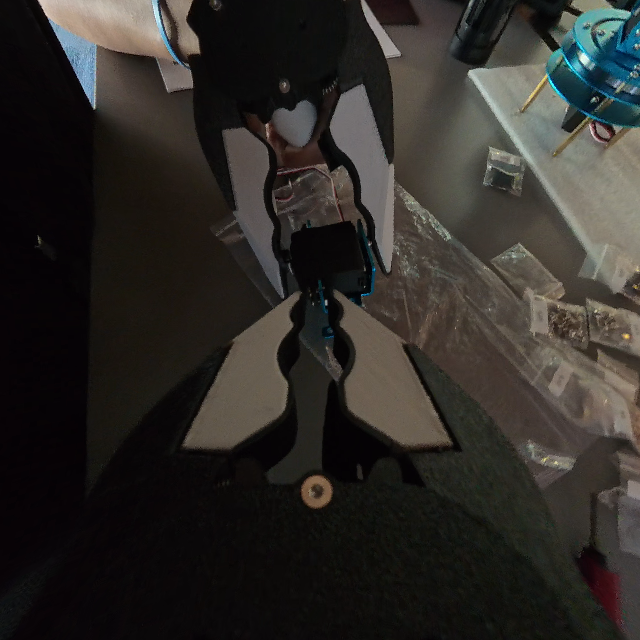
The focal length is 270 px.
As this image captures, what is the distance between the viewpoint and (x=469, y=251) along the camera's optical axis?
24.7 cm

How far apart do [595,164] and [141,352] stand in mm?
484

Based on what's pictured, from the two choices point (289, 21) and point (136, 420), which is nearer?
point (289, 21)

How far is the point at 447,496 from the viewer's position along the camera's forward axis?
0.177 feet

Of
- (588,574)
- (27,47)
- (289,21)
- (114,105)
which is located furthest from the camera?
(114,105)

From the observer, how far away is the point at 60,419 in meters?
0.159

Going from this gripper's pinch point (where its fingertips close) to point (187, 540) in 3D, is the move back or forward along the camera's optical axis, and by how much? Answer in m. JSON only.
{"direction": "back", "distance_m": 0.107}

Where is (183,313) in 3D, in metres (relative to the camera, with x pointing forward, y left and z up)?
(0.206, 0.104, 0.005)

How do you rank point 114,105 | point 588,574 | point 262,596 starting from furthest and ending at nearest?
1. point 114,105
2. point 588,574
3. point 262,596

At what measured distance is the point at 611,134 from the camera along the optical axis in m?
0.310

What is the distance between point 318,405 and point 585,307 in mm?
250

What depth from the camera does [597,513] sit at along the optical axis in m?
0.181

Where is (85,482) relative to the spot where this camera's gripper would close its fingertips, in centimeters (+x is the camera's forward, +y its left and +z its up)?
(1.3, 14.3, -11.5)

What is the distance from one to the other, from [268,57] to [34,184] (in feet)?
0.557

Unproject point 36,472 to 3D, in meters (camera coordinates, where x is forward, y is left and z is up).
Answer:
(0.141, 0.149, -0.080)

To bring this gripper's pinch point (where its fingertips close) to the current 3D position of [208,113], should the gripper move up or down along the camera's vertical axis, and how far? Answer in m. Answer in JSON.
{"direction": "up", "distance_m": 0.095}

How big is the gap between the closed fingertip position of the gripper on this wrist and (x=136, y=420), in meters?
0.148

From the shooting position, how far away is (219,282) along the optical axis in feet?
0.711

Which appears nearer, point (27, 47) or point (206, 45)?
point (206, 45)

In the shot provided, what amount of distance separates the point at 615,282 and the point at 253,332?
31.8 centimetres

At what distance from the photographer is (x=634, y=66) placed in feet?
0.756

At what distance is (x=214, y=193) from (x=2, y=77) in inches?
5.10

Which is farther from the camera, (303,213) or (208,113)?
(303,213)

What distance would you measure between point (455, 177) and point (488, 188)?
0.115 feet

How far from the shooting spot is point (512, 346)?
0.217 metres

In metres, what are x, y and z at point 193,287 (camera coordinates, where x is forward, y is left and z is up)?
(0.213, 0.101, 0.026)

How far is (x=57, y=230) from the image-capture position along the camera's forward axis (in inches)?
7.37
